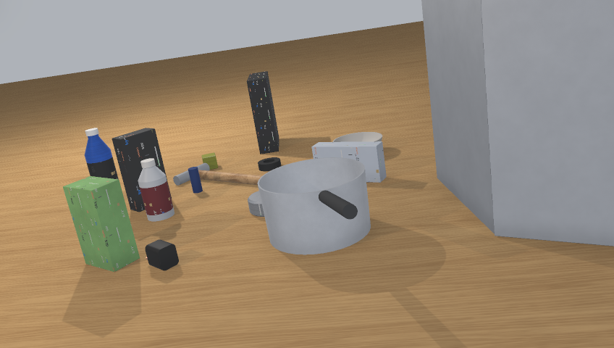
Query: Checking: how far is the plug at pixel 161,254 from my camera right now?
1. 1.01m
2. 0.50m
Result: 1
Query: So how far away from us is the hammer at pixel 217,176 in this picture?
1. 3.88m
2. 2.39m
3. 1.47m
4. 0.91m
Result: 3
Query: At what distance from the camera does the spot at pixel 101,149 appear?
1. 0.23m
2. 0.77m
3. 0.42m
4. 1.41m
Result: 4
Query: Measure the hammer at pixel 217,176 to the bottle at pixel 155,192, straight line.
1. 0.08m
2. 0.14m
3. 0.24m
Result: 3
Query: What's the length of the vector from the box at pixel 131,159 to the plug at pixel 161,254?
1. 0.39m
2. 0.28m
Result: 1
Query: Give me the direct distance from the spot at pixel 222,152 to the spot at pixel 122,135.
1. 0.28m
2. 0.48m
Result: 2
